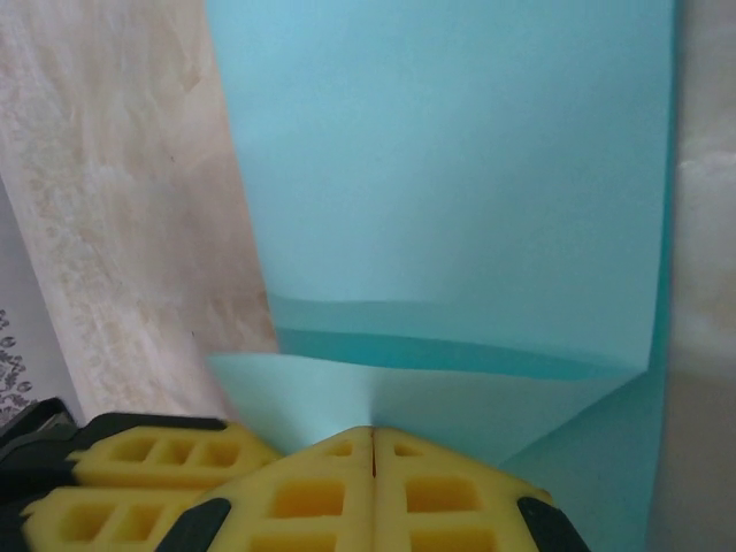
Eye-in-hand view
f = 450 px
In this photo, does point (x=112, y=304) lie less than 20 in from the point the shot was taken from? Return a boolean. True
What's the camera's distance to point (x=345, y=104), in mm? The estimated depth of point (x=345, y=104) from the camera is 91 mm.
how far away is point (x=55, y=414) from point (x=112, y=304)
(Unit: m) The estimated distance from point (x=55, y=414) to point (x=112, y=304) is 0.14 m.
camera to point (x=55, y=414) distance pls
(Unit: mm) The distance from the camera to point (x=55, y=414) is 155 mm.
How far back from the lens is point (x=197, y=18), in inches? The distance from the camera to point (x=197, y=18) is 5 in.
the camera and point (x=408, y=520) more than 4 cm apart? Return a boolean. True
